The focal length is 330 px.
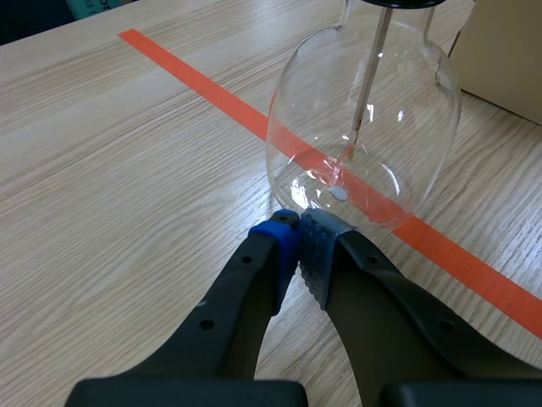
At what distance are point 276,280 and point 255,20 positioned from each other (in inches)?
13.34

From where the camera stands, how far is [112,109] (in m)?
0.267

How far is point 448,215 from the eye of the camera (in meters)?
0.200

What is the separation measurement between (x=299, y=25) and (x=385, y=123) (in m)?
0.262

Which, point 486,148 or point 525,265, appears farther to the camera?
point 486,148

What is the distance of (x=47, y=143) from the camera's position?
0.799 ft

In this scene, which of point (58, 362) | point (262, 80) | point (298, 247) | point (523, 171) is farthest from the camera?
point (262, 80)

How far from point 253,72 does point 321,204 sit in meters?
0.178

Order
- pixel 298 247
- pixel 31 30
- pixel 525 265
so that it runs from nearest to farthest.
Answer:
pixel 298 247, pixel 525 265, pixel 31 30

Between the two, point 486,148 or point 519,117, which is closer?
point 486,148

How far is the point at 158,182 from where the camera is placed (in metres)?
0.219

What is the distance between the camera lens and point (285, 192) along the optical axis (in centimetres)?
18.0

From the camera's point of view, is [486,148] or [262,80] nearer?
[486,148]

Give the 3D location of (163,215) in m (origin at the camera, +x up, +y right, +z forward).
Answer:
(-0.003, -0.067, 0.203)

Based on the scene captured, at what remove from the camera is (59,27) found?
35.4 cm

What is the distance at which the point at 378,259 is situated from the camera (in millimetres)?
92

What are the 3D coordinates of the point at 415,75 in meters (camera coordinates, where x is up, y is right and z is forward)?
(0.055, 0.058, 0.135)

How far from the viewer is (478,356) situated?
0.194 feet

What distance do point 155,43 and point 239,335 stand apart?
0.343 metres

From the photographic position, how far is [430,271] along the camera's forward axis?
0.178 metres

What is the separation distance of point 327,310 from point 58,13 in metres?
0.467

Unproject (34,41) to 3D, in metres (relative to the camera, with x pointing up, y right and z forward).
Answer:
(0.172, -0.244, 0.336)

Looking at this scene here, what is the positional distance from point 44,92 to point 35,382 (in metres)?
0.242
